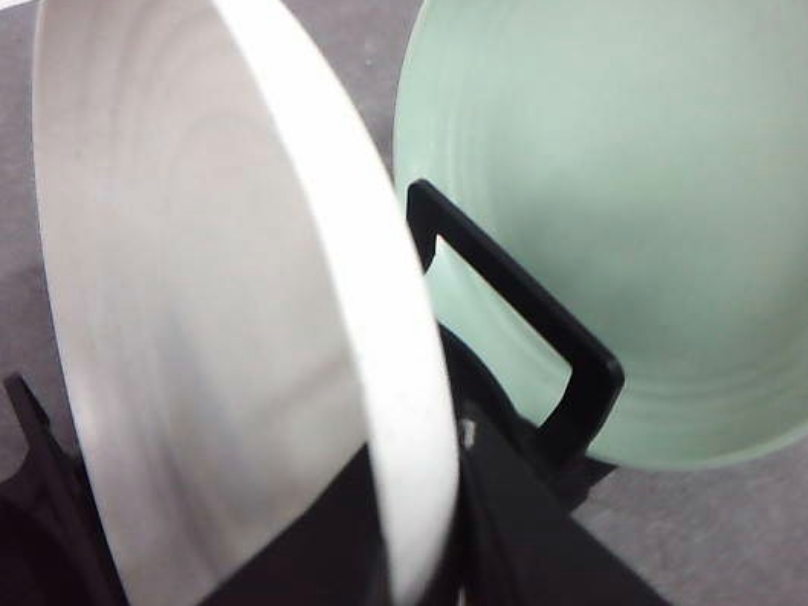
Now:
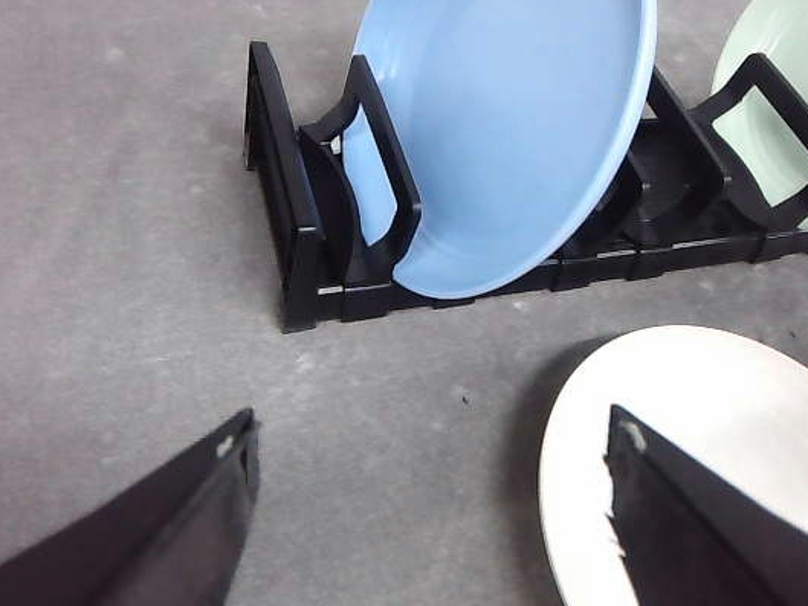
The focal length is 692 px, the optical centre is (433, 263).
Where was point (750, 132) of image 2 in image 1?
[469, 299]
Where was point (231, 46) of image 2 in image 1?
out of view
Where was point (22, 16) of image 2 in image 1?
out of view
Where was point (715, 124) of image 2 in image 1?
hidden
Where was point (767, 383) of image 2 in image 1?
out of view
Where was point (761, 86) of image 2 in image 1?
[447, 237]
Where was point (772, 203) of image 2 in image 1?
[536, 422]
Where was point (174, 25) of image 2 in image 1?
out of view
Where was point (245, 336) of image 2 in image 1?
out of view
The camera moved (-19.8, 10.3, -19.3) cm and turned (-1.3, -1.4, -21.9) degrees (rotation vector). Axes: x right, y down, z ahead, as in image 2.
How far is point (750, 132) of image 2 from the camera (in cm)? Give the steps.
Same point in image 1: (469, 299)
Lens distortion: small
Corrected for the turn = (469, 299) rotated by (1.3, 1.4, 21.9) degrees = (472, 298)
Parallax in x = 472 - 750 = -278 px
Pixels from centre = 472 - 433 = 39 px
Depth = (focal length * move right - pixels from centre * move ahead) / parallax = (692 * (-19.8) - 39 * (-19.3)) / (-278) = (-13701.6 - (-752.7)) / (-278) = -12948.9 / (-278) = 46.6 cm
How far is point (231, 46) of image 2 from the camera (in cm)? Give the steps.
Same point in image 1: out of view, so can't triangulate
Depth by eye ≈ 45.9 cm
